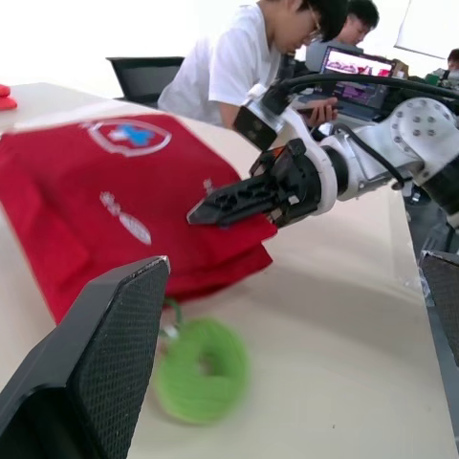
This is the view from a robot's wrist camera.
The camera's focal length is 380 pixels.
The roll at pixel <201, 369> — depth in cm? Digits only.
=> 24.2
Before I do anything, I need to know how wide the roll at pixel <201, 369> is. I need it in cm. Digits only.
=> 5.5
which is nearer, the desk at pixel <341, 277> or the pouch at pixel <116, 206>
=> pouch
